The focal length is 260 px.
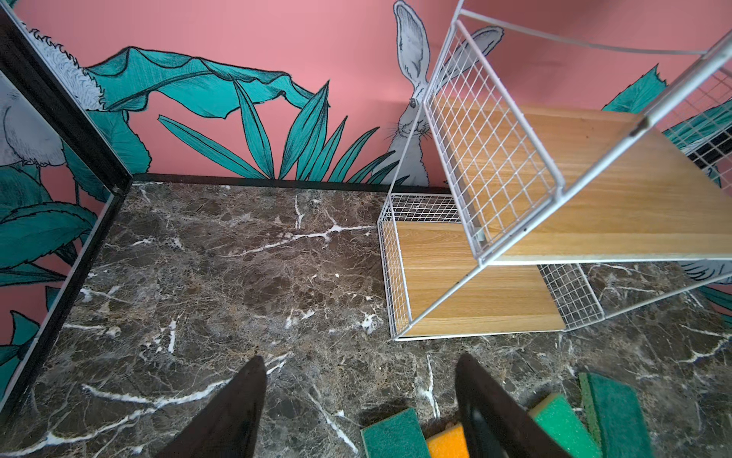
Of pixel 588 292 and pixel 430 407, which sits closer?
pixel 430 407

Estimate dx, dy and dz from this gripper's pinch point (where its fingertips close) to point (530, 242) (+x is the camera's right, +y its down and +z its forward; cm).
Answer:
(13.3, -3.6, 10.3)

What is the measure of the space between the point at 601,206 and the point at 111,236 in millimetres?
623

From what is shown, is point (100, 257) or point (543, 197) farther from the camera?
point (100, 257)

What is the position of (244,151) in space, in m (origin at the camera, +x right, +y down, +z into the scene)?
(-0.209, -0.119, 0.473)

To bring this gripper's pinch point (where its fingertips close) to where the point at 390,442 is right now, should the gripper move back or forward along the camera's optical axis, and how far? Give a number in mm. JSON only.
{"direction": "forward", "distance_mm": 208}

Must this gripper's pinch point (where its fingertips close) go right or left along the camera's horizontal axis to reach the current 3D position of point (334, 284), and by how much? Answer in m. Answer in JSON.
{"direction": "left", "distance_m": 0.037}

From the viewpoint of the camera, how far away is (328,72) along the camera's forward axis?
1.251 feet

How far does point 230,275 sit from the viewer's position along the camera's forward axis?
39.6cm

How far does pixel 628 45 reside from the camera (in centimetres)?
39.6

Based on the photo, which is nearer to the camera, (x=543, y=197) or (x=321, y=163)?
(x=543, y=197)

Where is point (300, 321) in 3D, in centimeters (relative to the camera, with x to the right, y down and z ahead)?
(-8.5, 13.8, 37.6)

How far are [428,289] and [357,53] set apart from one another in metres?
0.351

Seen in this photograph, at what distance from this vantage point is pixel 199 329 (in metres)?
0.351

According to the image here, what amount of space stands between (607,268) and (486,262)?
1.776 ft

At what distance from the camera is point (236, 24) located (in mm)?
324

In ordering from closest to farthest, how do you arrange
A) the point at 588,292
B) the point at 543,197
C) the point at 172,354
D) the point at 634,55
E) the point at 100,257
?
the point at 543,197
the point at 172,354
the point at 100,257
the point at 634,55
the point at 588,292

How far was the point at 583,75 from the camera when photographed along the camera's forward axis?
428 millimetres

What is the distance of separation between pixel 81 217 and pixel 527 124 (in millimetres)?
623

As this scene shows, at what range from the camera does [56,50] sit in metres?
0.327

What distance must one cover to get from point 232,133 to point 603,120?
53.1 centimetres

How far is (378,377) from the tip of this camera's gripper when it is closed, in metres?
0.301

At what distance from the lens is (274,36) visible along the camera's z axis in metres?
0.338

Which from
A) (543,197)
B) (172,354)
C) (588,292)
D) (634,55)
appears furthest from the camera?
(588,292)

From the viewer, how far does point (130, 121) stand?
408 millimetres

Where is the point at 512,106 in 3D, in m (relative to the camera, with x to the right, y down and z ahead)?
(0.100, -0.070, 0.166)

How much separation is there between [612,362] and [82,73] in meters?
0.891
